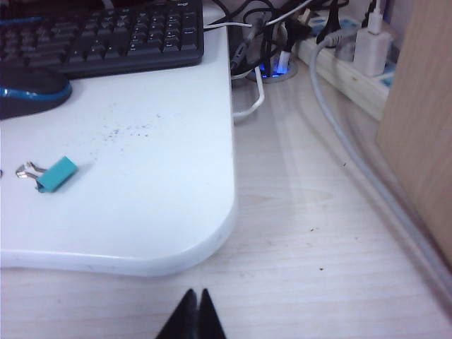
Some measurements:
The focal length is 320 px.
> Hooking the teal clip and towing it rightward across the picture would take it which way, away from the centre or toward the centre?
toward the centre
> Would a rule saying the gripper must be to the left of the blue mouse, in the camera's view, be satisfied?
no
